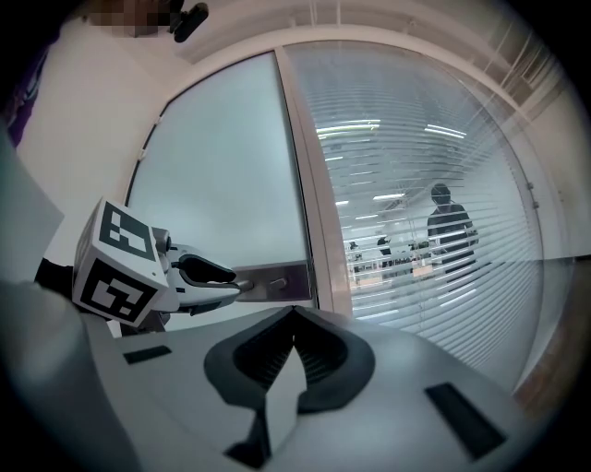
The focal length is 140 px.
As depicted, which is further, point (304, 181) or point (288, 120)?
point (288, 120)

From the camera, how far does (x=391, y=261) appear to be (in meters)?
0.23

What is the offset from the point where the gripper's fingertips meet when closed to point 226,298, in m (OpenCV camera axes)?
(-0.084, 0.028, 0.056)

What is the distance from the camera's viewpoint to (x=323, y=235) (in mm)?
238

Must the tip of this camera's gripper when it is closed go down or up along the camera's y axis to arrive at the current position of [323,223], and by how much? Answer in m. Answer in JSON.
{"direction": "up", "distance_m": 0.076}

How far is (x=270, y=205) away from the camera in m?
0.30

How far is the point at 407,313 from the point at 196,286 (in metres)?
0.35

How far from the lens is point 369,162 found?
10.32 inches

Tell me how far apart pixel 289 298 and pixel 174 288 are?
6.99 inches

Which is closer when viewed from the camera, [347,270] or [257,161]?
[347,270]

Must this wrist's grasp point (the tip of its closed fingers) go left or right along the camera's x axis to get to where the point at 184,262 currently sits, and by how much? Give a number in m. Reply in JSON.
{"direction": "left", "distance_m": 0.143}

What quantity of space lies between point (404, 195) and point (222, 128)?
0.58 m

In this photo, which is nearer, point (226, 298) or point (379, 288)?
point (226, 298)

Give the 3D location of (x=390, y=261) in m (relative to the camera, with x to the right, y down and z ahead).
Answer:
(0.175, 0.047, 0.228)

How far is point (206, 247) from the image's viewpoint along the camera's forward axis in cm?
30.6

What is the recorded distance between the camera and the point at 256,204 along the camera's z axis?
305 mm

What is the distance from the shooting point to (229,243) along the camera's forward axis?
29.9 centimetres

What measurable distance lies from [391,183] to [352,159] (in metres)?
0.10

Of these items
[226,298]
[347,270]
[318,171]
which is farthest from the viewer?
[318,171]

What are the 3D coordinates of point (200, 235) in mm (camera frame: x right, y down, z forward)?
(-243, -2, 315)

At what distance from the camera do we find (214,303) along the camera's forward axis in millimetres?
149

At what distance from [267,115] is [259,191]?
0.922 ft

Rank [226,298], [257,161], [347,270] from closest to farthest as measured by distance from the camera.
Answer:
[226,298], [347,270], [257,161]

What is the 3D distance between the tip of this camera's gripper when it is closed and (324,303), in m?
0.14

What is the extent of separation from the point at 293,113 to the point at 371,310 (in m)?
0.50

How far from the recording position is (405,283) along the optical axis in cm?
21.6

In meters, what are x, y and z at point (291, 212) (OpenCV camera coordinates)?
(-0.010, -0.050, 0.287)
